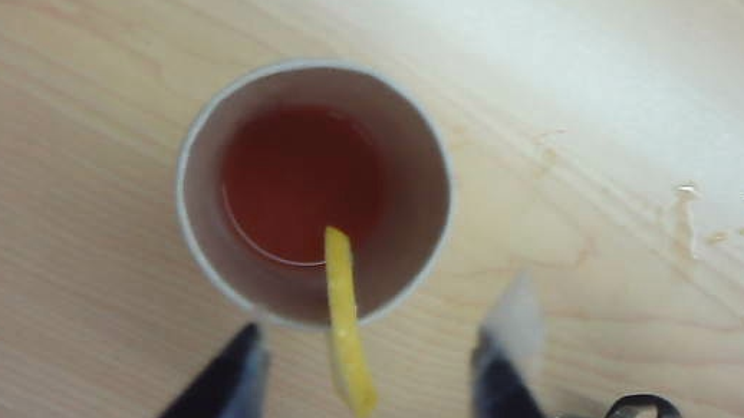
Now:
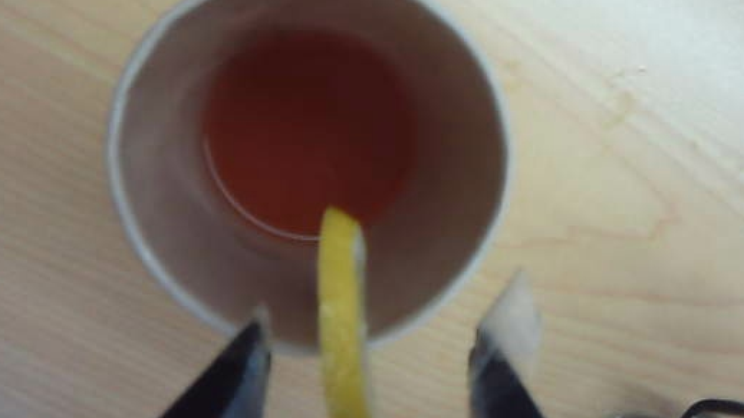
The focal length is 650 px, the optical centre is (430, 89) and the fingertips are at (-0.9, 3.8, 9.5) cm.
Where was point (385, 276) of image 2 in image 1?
[361, 282]
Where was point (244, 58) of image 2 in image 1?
[255, 125]
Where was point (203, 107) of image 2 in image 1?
[222, 163]
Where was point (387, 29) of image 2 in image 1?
[362, 104]
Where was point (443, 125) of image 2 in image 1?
[404, 175]
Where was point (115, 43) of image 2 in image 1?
[144, 119]
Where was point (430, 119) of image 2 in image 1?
[394, 172]
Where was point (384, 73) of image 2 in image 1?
[358, 139]
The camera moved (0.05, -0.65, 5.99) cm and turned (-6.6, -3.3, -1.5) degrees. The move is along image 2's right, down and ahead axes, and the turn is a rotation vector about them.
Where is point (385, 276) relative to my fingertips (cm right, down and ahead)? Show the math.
In image 1: (361, 282)
Lens distortion: small
Without the rotation = (361, 282) rotated by (6.6, 3.3, 1.5) degrees = (396, 201)
Shift in y = 201 - 276 = -75 px
Pixels from centre = 201 - 89 = 112 px
Depth = (focal length * move down - pixels from centre * move ahead) / shift = (650 * (-0.65) - 112 * 5.99) / (-75) = (-422.5 - 670.88) / (-75) = -1093.38 / (-75) = 14.6 cm
Right of the camera = (x - centre x) * depth / focal length = (385 - 430) * 14.6 / 650 = -1.0 cm
Down from the camera = (y - centre y) * depth / focal length = (276 - 89) * 14.6 / 650 = 4.2 cm
Offset = (right, down, depth) - fingertips = (-1.0, 4.2, 14.6) - (-0.9, 3.8, 9.5) = (-0.1, 0.4, 5.1) cm
Between the fingers? no
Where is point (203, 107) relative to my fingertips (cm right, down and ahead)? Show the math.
In image 1: (222, 163)
Lens distortion: small
Without the rotation = (222, 163) rotated by (6.6, 3.3, 1.5) degrees = (263, 82)
Shift in x = 263 - 203 = 60 px
Pixels from centre = 263 - 430 = -167 px
Depth = (focal length * move right - pixels from centre * move ahead) / shift = (650 * 0.05 - (-167) * 5.99) / 60 = (32.5 - (-1000.33)) / 60 = 1032.83 / 60 = 17.2 cm
Right of the camera = (x - centre x) * depth / focal length = (203 - 430) * 17.2 / 650 = -6.0 cm
Down from the camera = (y - centre y) * depth / focal length = (107 - 89) * 17.2 / 650 = 0.5 cm
Offset = (right, down, depth) - fingertips = (-6.0, 0.5, 17.2) - (-0.9, 3.8, 9.5) = (-5.1, -3.3, 7.7) cm
Between the fingers? no
